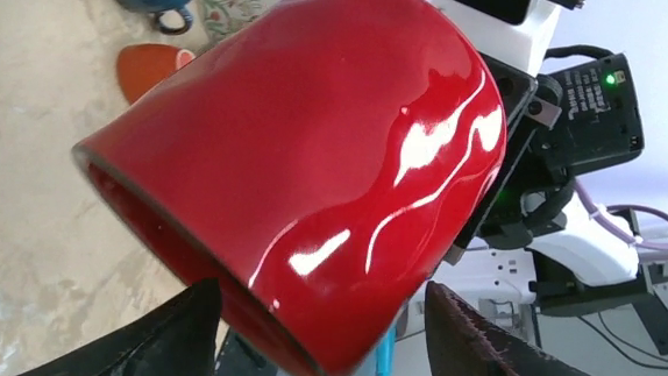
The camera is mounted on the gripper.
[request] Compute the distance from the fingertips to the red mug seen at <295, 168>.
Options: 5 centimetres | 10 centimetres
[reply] 5 centimetres
